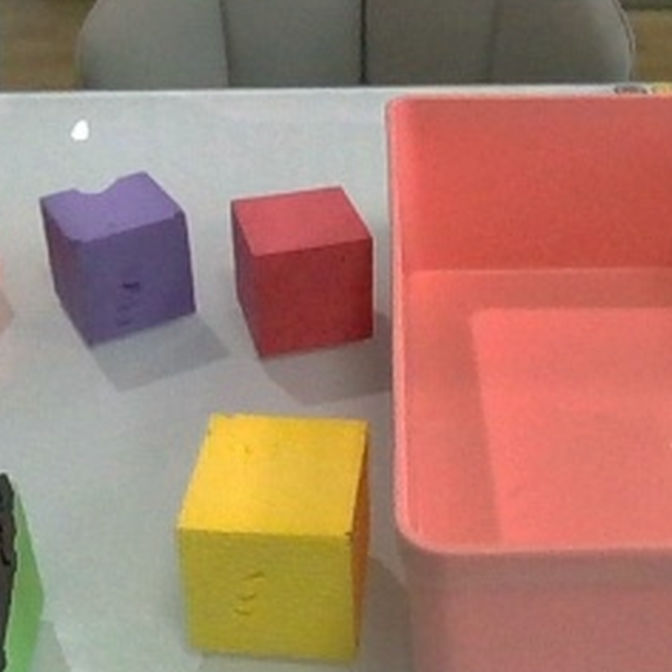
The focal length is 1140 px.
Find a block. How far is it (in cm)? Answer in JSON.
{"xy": [271, 533], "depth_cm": 37.7}
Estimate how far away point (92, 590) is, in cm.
44.1
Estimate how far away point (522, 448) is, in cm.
50.5
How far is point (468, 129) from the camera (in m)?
0.60
